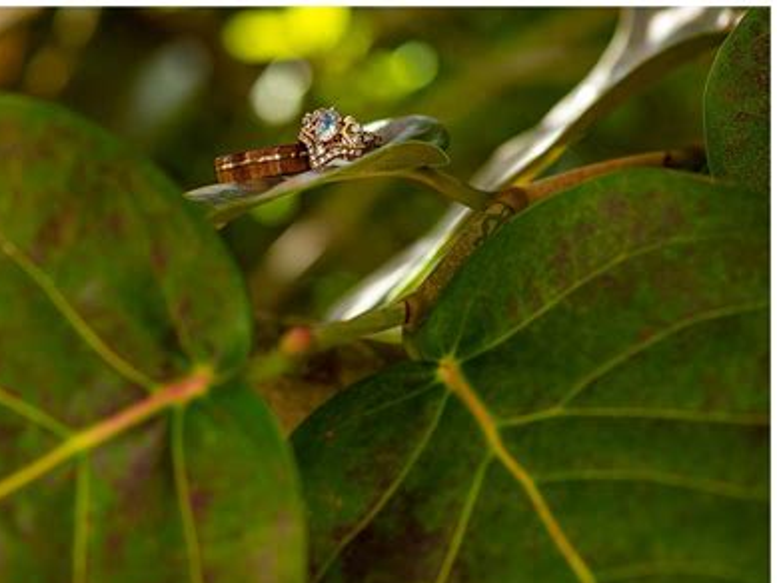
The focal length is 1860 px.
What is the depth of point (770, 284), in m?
0.323
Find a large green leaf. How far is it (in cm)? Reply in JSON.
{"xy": [26, 364], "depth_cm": 31.5}
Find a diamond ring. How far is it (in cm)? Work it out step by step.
Position in the image: (334, 136)
Edges: (300, 132), (380, 144)
Apparent size = sqrt((380 - 300)^2 + (144 - 132)^2) = 81 px
Physical size ≈ 1.9 cm
Depth = focal length * physical size / apparent size = 1860 * 1.9 / 81 = 43.6 cm
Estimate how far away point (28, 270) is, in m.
0.315
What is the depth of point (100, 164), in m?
0.316
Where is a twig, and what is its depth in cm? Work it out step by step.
Position in the image: (522, 200)
Edges: (406, 300), (702, 148)
Apparent size = sqrt((702 - 406)^2 + (300 - 148)^2) = 333 px
Physical size ≈ 7.3 cm
Depth = focal length * physical size / apparent size = 1860 * 7.3 / 333 = 40.8 cm
